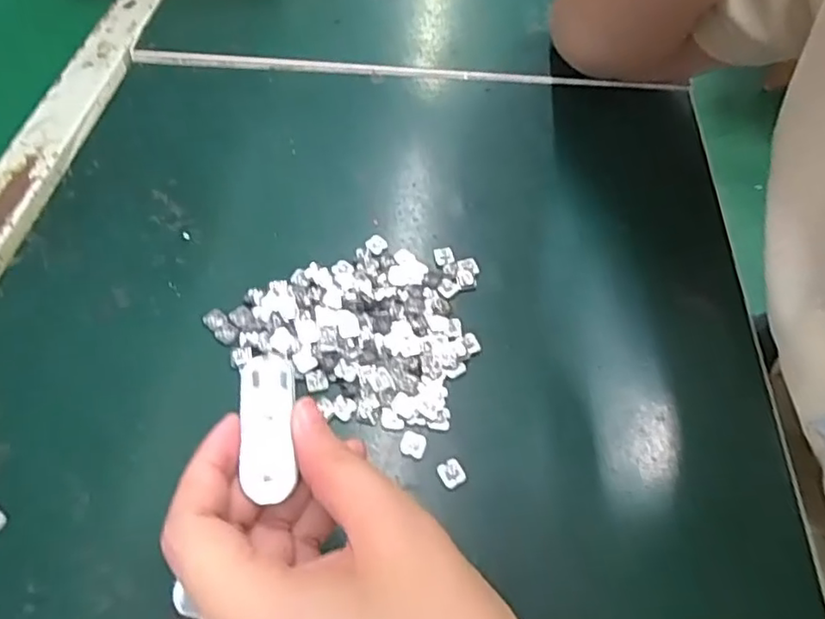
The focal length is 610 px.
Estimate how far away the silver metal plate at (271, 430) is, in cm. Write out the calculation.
Edges: (268, 354), (267, 506)
Physical size ~ 5.2 cm
Size in pixels = sqrt((268 - 267)**2 + (506 - 354)**2) = 152 px
Distance from the camera = focal length * physical size / size in pixels = 610 * 5.2 / 152 = 20.9 cm
